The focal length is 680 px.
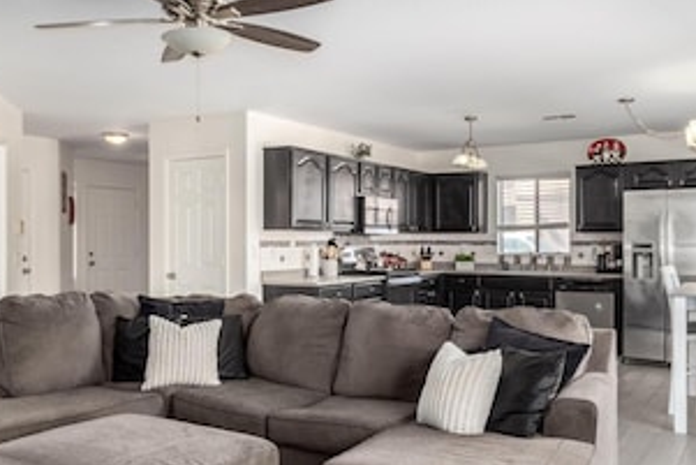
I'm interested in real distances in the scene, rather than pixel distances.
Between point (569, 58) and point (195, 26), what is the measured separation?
8.49 ft

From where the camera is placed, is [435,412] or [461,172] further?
[461,172]

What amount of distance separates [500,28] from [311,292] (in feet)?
10.4

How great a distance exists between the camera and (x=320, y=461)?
3090 millimetres

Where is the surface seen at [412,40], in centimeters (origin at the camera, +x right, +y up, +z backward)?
(37, 111, -396)

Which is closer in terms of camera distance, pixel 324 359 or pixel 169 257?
pixel 324 359

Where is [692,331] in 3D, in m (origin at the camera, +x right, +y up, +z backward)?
(2.31, -0.67, -4.58)

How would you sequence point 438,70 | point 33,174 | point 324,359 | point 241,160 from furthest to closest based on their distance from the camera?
point 33,174, point 241,160, point 438,70, point 324,359

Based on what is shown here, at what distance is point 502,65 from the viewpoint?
14.9 ft

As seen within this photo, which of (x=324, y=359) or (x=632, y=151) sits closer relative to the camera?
(x=324, y=359)

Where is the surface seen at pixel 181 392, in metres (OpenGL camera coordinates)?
(-0.88, -0.84, -3.51)

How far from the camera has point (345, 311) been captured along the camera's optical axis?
12.3 feet

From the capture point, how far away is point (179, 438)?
247 centimetres

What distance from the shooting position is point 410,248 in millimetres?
8789

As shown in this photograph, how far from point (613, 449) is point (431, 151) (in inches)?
244

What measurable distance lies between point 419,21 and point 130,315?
7.64 ft

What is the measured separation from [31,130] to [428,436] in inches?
228

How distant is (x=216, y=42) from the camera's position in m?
2.82

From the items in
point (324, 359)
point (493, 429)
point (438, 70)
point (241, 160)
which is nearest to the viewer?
point (493, 429)

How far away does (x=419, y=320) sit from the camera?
342cm

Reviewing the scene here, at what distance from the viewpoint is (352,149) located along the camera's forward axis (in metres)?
7.53

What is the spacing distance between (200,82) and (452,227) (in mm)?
4414

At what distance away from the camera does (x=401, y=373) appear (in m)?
3.33
